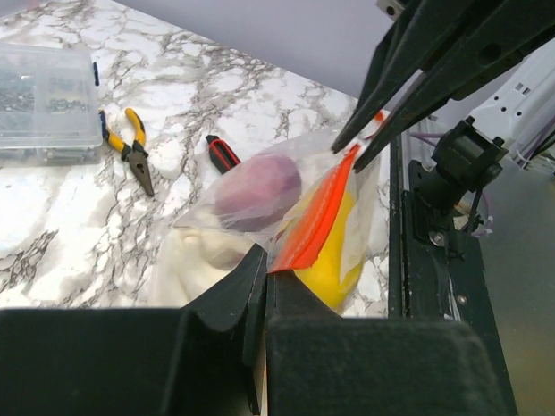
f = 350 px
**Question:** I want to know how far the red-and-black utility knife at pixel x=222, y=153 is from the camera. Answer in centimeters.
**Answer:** 49.4

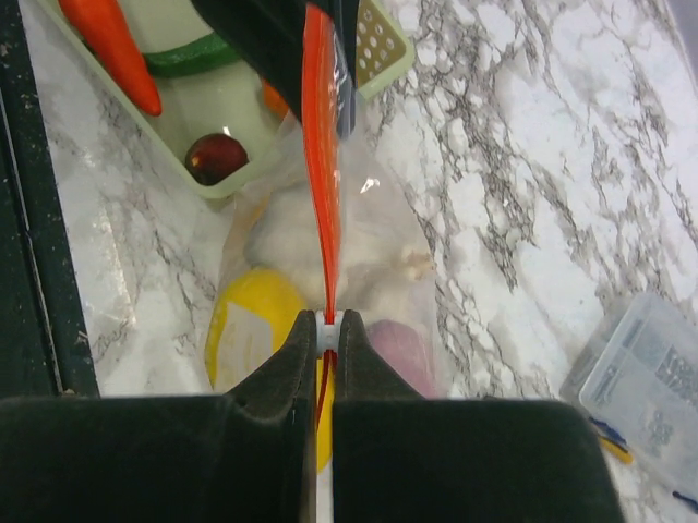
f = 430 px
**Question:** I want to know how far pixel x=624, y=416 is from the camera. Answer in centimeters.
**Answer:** 38.2

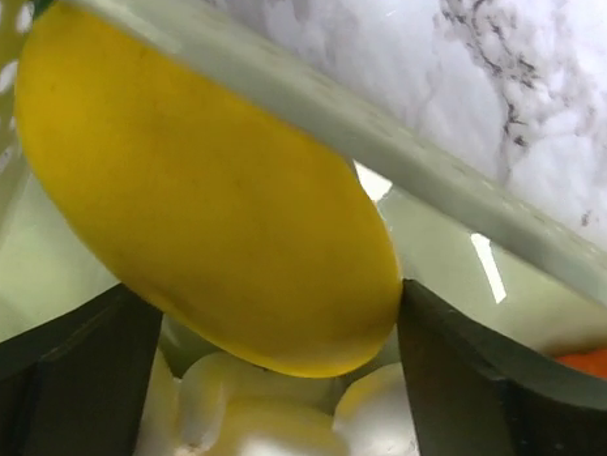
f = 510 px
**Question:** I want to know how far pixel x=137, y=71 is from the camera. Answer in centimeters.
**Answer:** 9.9

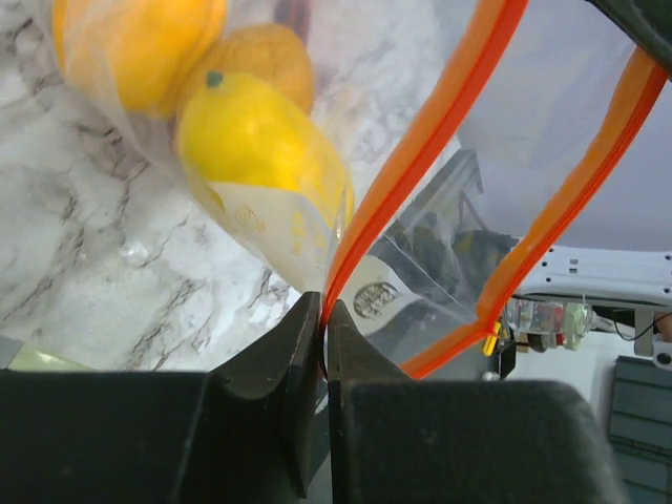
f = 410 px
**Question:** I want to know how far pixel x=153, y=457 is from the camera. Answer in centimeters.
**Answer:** 3.1

